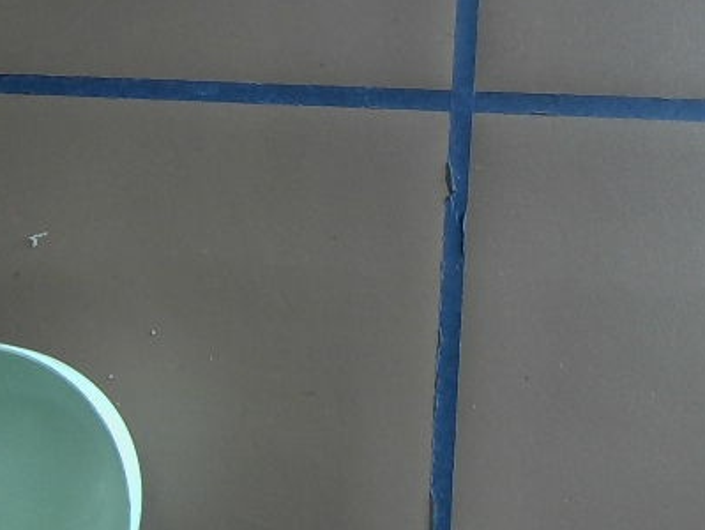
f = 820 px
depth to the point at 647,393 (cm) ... 37.0
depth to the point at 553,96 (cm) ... 37.2
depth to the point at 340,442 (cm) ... 38.2
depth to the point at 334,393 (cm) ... 38.2
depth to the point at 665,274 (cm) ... 36.8
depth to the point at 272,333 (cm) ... 38.4
